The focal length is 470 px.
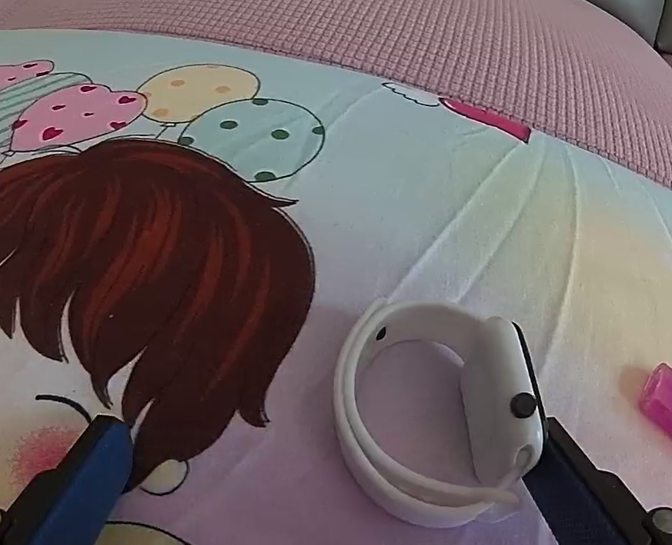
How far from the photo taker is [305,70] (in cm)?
23.6

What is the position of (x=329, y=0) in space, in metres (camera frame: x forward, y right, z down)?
(0.326, -0.003, -0.213)

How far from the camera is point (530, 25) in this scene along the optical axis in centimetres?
35.4

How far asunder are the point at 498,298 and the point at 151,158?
0.135 metres

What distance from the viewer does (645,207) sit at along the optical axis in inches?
7.88

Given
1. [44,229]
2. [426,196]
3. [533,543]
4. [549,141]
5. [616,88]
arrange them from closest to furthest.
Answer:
[533,543], [44,229], [426,196], [549,141], [616,88]

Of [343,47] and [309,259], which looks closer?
[309,259]

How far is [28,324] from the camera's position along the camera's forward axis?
11.9 cm

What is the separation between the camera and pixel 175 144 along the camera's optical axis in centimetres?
17.4

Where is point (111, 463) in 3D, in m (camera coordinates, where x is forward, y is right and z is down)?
(0.091, -0.050, 0.043)

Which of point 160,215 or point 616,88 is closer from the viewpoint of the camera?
point 160,215

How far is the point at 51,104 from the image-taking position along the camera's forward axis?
0.186m

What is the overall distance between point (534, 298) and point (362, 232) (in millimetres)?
63

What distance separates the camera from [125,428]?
0.330 ft

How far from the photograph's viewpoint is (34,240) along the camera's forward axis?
13.6cm

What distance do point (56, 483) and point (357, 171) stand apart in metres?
0.145

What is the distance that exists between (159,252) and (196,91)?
0.334ft

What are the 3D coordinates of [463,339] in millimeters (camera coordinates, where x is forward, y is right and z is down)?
(128, 36, 19)

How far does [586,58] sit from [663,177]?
145mm

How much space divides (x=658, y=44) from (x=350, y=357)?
86.4 cm

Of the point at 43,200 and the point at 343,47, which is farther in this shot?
the point at 343,47

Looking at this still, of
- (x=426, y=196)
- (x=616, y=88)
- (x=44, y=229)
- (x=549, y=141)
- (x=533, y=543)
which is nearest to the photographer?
(x=533, y=543)

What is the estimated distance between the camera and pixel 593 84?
11.86 inches
